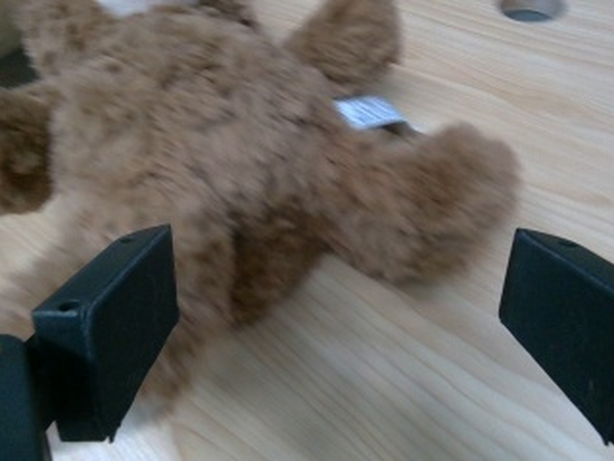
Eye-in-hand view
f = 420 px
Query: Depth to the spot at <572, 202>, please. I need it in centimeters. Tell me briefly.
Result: The spot at <572, 202> appears at a camera distance of 22.8cm.
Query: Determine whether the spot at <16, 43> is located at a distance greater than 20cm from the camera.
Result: Yes
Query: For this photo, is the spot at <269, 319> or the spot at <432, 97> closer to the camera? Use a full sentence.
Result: Looking at the spot at <269, 319> and the spot at <432, 97>, what sits nearer the lens is the spot at <269, 319>.
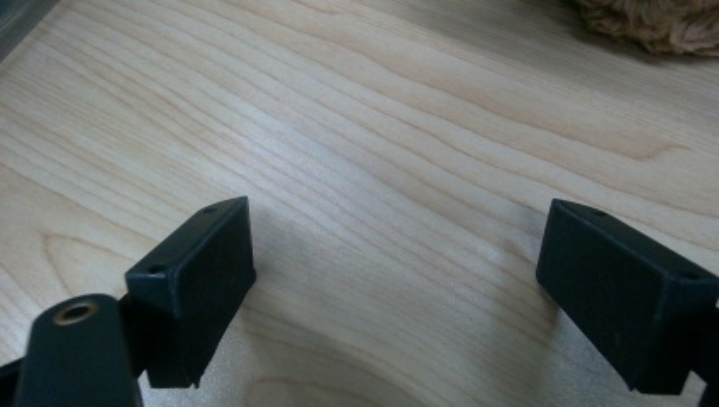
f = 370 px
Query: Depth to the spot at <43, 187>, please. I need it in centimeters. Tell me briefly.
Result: The spot at <43, 187> appears at a camera distance of 12.1cm.
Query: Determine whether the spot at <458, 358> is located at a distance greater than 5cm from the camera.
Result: Yes
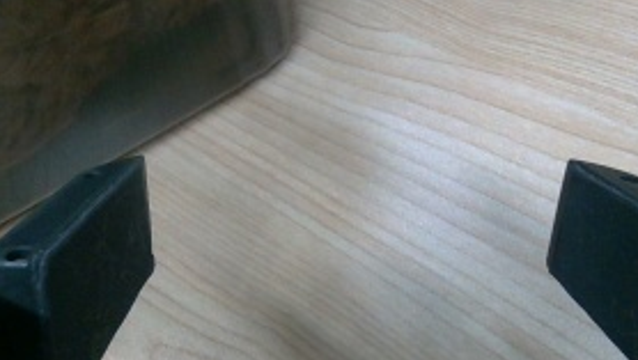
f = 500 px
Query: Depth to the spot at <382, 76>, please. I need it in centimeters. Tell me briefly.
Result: The spot at <382, 76> appears at a camera distance of 17.1cm.
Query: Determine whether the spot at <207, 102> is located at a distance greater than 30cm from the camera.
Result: No
